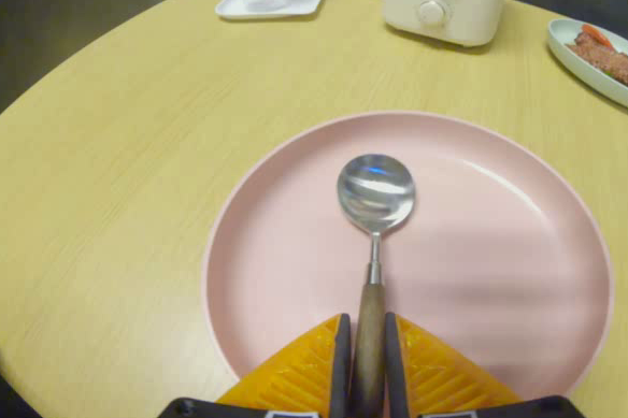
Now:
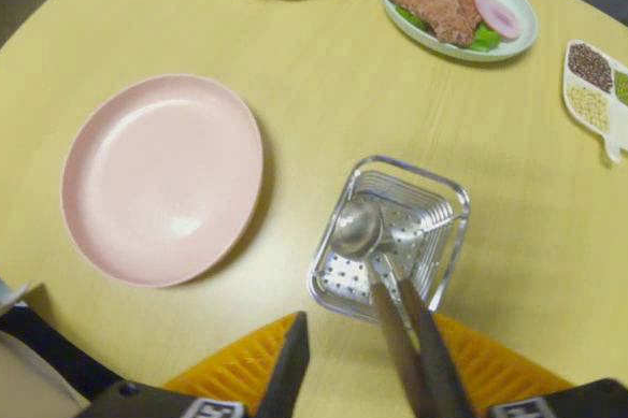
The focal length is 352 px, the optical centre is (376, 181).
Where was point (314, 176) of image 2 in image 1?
[608, 239]
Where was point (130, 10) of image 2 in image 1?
[247, 45]
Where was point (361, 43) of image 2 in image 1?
[566, 97]
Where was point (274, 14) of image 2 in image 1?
[460, 63]
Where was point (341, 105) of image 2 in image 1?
[590, 159]
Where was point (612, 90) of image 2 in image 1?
out of view
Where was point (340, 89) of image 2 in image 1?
[579, 142]
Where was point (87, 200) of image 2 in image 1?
[250, 308]
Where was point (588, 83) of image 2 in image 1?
out of view
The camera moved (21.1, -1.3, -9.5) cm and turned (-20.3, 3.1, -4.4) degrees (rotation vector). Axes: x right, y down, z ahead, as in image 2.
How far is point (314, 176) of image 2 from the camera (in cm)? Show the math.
In image 1: (608, 239)
Lens distortion: too large to triangulate
Depth by eye ≈ 32.0 cm
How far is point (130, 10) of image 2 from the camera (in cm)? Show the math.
In image 1: (247, 45)
Lens distortion: too large to triangulate
Depth by eye ≈ 35.4 cm
